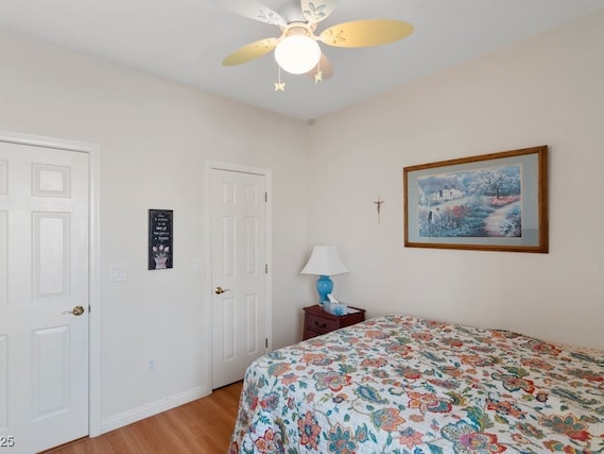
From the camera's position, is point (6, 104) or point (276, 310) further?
point (276, 310)

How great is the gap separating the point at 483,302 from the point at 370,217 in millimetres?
1150

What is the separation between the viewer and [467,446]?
1024 millimetres

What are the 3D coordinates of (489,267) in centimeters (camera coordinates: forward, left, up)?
(227, -133, -29)

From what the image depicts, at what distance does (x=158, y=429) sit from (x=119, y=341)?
0.69 metres

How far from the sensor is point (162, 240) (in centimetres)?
248

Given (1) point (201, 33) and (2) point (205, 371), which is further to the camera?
(2) point (205, 371)

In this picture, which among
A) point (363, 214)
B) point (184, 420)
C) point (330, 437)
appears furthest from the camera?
point (363, 214)

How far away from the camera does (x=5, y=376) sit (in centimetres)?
187

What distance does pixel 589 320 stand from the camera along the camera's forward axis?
1.90 m

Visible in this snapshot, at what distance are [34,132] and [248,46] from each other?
59.9 inches

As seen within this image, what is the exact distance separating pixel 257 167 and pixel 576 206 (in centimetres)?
246

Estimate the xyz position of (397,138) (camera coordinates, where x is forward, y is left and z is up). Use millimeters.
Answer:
(2806, -841, 779)

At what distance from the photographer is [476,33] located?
6.65ft

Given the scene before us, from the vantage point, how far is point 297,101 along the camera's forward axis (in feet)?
9.84

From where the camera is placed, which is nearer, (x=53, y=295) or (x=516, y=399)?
(x=516, y=399)

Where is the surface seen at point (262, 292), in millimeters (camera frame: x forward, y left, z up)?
(3185, 404, -670)

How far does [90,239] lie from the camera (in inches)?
84.8

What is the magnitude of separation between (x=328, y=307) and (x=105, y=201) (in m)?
2.04

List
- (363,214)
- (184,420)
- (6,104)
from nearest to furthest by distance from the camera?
1. (6,104)
2. (184,420)
3. (363,214)

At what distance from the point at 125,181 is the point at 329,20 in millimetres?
1772

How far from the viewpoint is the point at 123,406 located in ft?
7.50

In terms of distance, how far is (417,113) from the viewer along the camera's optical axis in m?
2.66
